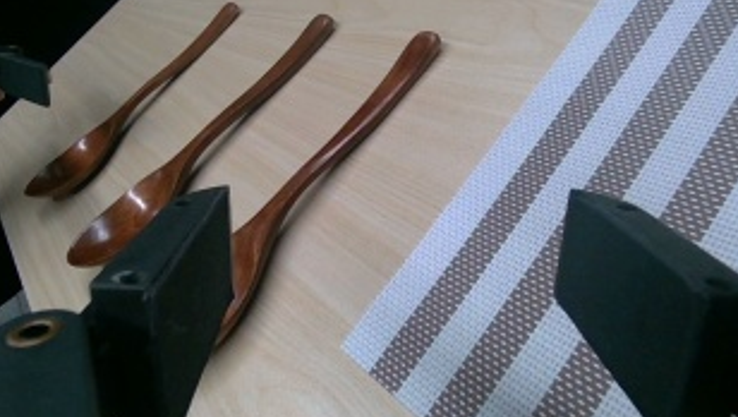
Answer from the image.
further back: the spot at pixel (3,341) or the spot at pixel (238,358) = spot at pixel (238,358)
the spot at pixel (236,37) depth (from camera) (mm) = 336
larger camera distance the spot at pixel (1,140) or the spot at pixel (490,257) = spot at pixel (1,140)
